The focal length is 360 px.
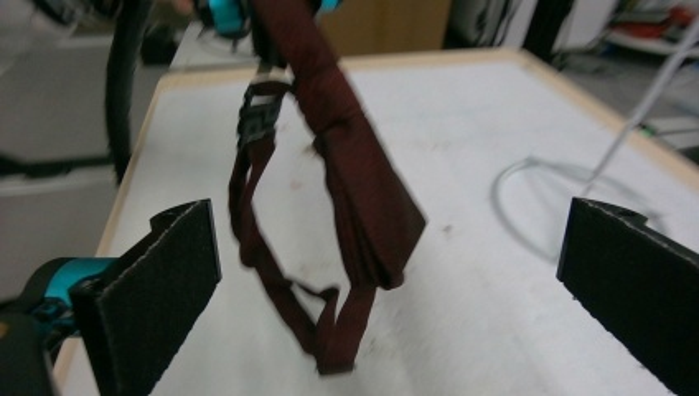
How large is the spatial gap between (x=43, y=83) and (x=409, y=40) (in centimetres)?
189.2

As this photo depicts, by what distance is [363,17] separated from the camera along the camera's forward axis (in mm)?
1576

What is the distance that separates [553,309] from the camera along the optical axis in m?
0.239

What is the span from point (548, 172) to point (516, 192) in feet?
0.164

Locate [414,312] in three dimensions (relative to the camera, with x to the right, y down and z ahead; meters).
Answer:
(0.043, 0.076, 0.236)

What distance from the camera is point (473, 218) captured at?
11.84 inches

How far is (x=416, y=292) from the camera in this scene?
0.246 metres

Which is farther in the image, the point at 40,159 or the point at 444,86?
the point at 40,159

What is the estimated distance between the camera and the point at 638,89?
196.2 centimetres

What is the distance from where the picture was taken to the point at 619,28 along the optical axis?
7.328ft

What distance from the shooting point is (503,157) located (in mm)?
365

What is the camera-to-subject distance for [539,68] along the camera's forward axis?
22.40 inches

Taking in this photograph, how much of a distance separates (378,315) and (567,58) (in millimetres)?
2628

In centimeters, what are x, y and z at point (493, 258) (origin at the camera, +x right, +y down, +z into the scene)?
(10.9, 4.6, 27.0)

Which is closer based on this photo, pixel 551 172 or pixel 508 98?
pixel 551 172

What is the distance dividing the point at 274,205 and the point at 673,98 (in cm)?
245.7

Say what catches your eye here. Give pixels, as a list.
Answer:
- black buckle [258, 116]

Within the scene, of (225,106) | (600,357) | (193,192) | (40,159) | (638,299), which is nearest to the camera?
(638,299)
